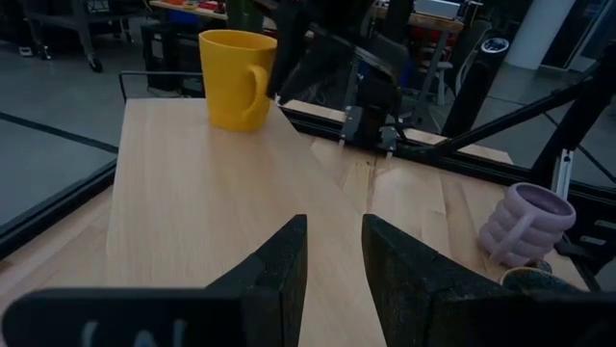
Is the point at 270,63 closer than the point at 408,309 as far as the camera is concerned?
No

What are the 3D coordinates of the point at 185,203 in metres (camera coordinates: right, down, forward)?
(-0.098, 0.022, 0.246)

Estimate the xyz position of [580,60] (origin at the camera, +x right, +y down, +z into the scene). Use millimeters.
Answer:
(4375, -1872, 4986)

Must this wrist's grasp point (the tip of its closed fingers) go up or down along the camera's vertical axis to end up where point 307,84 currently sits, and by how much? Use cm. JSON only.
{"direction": "up", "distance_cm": 10.8}

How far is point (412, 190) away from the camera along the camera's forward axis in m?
0.590

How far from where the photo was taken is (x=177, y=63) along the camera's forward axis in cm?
305.0

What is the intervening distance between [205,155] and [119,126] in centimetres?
239.7

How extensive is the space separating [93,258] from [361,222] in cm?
32.0

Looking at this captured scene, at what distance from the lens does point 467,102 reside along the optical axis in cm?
164.8

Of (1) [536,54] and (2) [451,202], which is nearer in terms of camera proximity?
(2) [451,202]

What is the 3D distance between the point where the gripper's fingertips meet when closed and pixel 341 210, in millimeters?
165

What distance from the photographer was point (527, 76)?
199.97 inches

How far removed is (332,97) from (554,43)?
433.4cm

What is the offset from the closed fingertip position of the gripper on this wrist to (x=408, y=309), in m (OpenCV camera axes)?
(0.012, 0.010, -0.041)

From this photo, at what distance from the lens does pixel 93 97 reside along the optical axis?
8.538 ft

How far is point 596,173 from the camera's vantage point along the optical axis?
279.6 cm

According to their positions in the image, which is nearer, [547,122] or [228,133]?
[228,133]

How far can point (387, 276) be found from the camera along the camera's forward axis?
0.080 meters

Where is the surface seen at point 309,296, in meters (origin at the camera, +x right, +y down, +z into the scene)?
(0.000, 0.075, 0.195)

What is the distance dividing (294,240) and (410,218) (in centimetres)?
47.2

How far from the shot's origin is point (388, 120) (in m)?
0.716

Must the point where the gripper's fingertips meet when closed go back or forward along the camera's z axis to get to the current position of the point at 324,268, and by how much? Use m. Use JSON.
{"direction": "forward", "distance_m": 0.106}

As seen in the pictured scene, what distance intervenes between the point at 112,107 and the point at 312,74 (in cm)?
277.5

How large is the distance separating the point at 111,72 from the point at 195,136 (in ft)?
11.459

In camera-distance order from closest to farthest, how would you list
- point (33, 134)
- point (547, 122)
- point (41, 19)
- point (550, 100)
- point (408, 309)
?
point (408, 309) → point (550, 100) → point (33, 134) → point (41, 19) → point (547, 122)

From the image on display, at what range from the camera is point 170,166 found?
0.933 feet

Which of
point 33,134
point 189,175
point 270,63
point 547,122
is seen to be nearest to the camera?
point 189,175
